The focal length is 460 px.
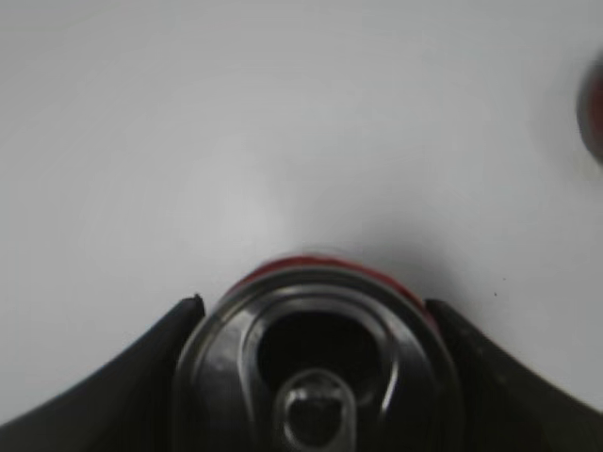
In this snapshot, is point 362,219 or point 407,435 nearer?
point 407,435

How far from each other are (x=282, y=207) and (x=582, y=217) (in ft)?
0.437

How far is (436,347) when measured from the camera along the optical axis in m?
0.086

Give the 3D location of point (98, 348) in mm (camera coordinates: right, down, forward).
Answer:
(-94, 62, 212)

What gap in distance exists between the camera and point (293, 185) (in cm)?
21.3

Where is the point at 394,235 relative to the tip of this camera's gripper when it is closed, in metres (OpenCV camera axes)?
(0.039, -0.022, 0.090)

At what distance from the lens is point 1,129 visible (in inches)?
8.85

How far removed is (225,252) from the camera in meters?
0.212

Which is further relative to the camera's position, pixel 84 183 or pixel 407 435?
pixel 84 183

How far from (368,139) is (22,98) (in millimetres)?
168

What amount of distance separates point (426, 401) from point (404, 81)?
16.6cm

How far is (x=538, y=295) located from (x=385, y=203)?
77 mm

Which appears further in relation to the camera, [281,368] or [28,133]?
[28,133]

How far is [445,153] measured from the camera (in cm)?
21.3

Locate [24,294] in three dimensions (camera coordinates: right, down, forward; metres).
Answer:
(-0.130, 0.038, 0.217)

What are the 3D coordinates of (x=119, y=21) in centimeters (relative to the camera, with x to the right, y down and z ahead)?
(-9.0, -9.3, 22.6)

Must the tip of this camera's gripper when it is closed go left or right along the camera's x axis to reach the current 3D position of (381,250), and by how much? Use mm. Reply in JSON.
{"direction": "right", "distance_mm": 33}

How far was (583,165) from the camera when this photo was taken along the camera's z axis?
208mm

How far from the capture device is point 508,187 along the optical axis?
210 mm

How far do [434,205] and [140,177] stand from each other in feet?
0.451

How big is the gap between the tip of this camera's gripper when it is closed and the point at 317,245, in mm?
92

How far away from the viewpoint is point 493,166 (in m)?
0.211

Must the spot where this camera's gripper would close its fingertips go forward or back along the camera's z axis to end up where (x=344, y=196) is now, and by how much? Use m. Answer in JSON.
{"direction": "forward", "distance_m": 0.093}

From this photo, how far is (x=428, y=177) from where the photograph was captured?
0.212 m

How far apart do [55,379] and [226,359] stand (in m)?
0.169
